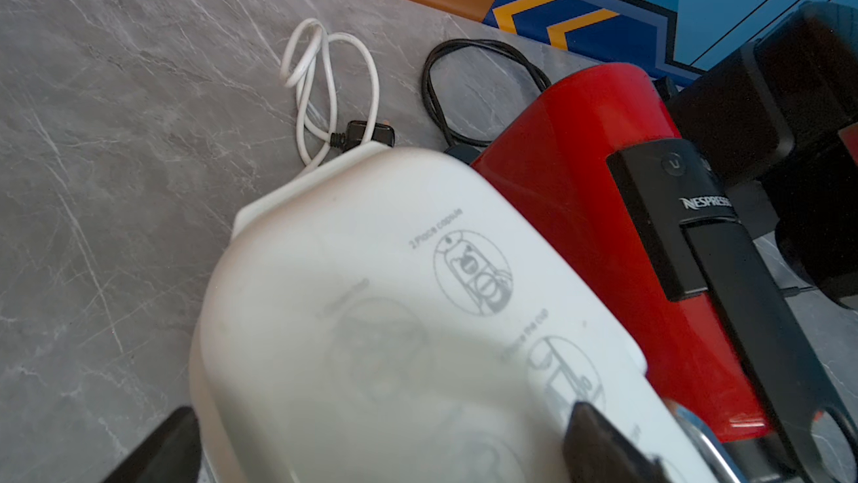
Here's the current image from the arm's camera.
- How far must I translate sideways so my jaws align with the red coffee machine at (593, 165)?
Options: left by 11.3 cm | right by 11.3 cm
- right by 11.3 cm
- how far in front of the tool tip is the red coffee machine at (593, 165), along the approach
Options: 15.4 cm | 25.4 cm | 69.2 cm | 41.9 cm
- 15.4 cm
